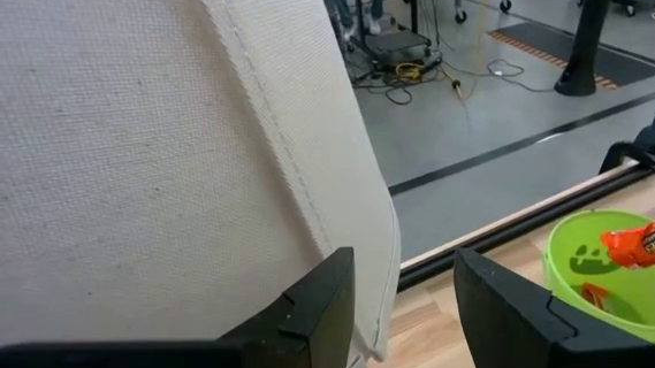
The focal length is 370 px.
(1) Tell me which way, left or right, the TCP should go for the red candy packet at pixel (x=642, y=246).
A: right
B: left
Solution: A
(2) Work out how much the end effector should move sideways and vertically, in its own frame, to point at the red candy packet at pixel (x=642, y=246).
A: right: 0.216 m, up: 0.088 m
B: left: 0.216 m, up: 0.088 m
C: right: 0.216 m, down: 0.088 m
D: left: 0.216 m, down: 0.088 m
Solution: C
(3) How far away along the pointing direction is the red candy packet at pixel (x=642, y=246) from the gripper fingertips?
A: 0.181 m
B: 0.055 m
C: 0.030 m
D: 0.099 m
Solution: A
